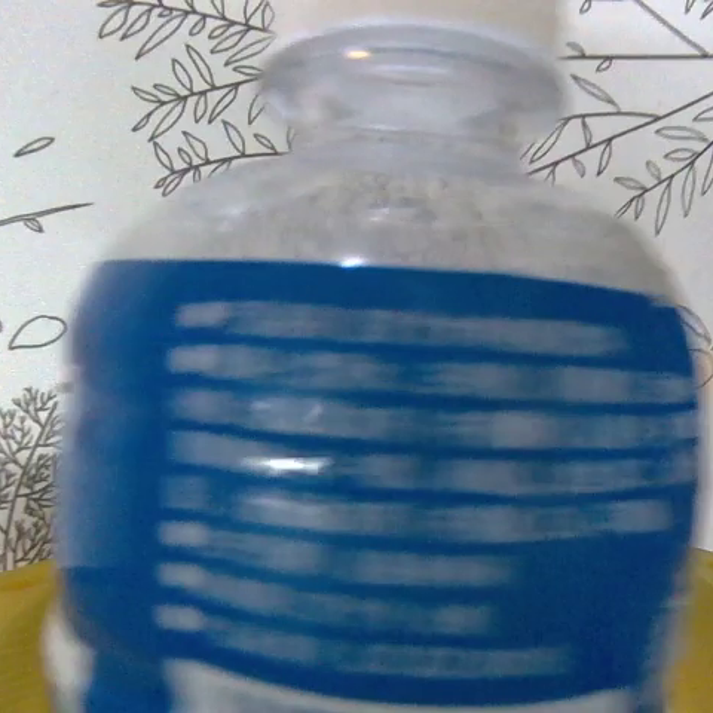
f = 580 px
Find: distance between gripper tips and the bottle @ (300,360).
1. 4.0cm 2. 2.3cm
1
